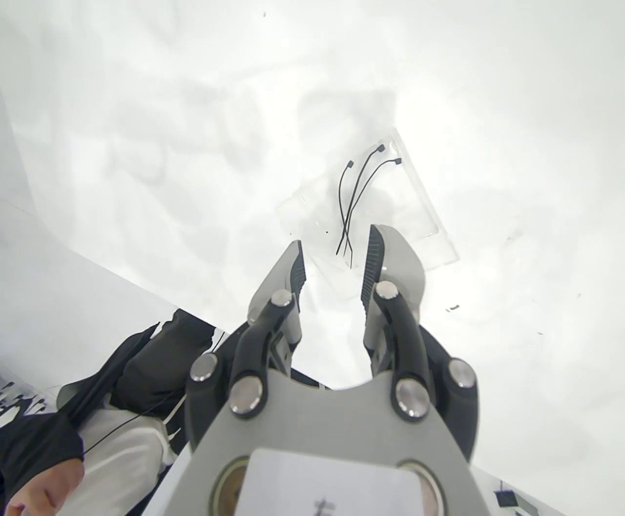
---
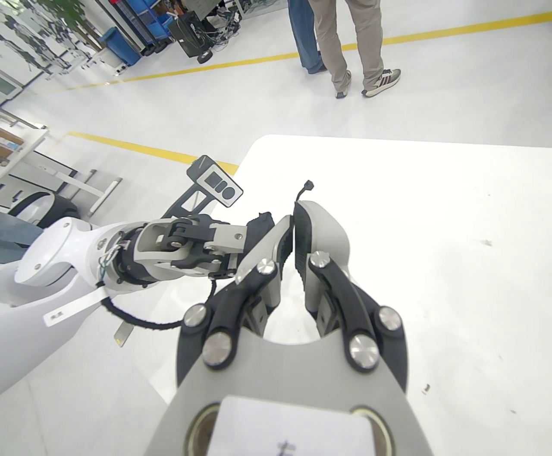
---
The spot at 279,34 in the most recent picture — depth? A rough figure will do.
approximately 2.59 metres
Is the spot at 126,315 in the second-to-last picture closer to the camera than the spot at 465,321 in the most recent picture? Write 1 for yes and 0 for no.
0
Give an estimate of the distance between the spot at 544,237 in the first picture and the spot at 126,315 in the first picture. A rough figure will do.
approximately 2.13 metres
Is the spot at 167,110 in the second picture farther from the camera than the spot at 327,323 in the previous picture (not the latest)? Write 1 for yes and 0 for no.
1
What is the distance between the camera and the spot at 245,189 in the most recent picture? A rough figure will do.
approximately 0.49 metres
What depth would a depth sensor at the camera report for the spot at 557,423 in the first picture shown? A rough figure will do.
approximately 0.24 metres
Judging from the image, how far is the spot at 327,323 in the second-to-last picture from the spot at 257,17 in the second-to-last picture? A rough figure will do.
approximately 0.26 metres
